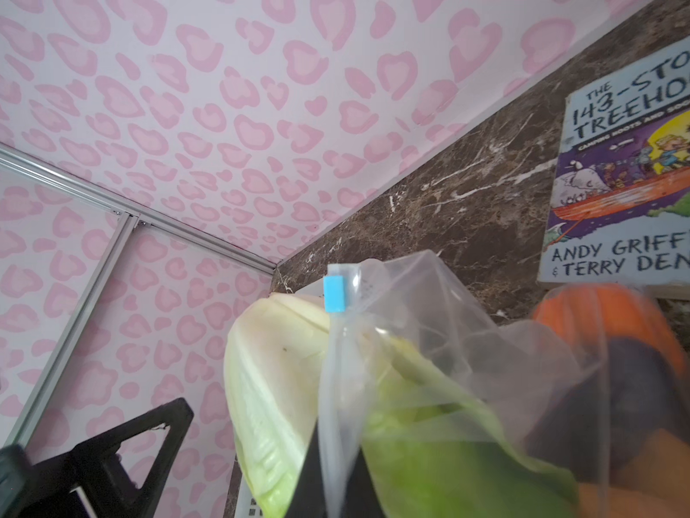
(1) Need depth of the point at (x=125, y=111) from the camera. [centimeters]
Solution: 51.2 centimeters
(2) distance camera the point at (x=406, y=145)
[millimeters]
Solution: 517 millimeters
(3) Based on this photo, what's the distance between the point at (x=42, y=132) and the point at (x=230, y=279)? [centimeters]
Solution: 49.4 centimeters
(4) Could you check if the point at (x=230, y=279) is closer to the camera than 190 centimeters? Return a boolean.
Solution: True
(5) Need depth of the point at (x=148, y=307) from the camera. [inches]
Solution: 27.4 inches
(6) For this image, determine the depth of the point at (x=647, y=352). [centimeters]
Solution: 18.2 centimeters
